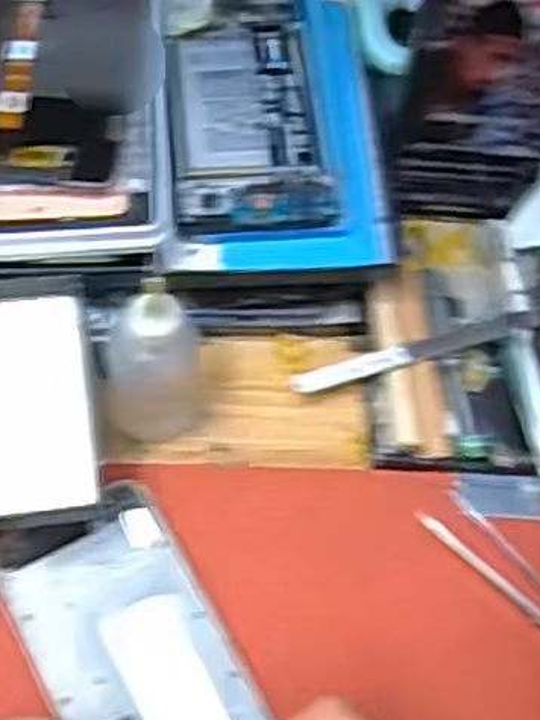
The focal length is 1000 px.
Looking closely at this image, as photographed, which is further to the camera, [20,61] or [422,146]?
[422,146]

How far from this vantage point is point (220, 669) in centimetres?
37.5

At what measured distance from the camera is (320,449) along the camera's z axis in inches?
17.15

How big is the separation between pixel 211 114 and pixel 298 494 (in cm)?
17.2

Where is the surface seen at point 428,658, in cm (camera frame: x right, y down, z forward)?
(6.1, 11.7, 39.4)

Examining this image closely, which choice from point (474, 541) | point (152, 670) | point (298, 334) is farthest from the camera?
point (298, 334)

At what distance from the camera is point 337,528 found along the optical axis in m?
0.419

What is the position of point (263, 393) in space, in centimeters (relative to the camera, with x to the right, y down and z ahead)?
(-0.3, 1.5, 44.6)

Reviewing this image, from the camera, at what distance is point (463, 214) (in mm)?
488

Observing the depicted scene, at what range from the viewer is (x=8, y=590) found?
0.377m

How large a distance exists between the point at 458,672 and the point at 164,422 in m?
0.155

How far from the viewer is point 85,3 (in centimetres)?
42.2

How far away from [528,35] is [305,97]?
0.310ft

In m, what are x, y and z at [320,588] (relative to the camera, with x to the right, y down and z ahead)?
(0.020, 0.093, 0.405)

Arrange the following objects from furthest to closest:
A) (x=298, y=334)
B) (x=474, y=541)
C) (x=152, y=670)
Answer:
(x=298, y=334)
(x=474, y=541)
(x=152, y=670)

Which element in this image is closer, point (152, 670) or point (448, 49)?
point (152, 670)

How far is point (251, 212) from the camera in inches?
17.09

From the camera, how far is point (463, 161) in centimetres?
46.5

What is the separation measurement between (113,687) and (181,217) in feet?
0.646

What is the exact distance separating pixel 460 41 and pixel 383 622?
239 millimetres

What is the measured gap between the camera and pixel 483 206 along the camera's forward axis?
480 millimetres

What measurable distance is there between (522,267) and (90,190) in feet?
0.673

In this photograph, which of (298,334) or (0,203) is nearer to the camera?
(0,203)
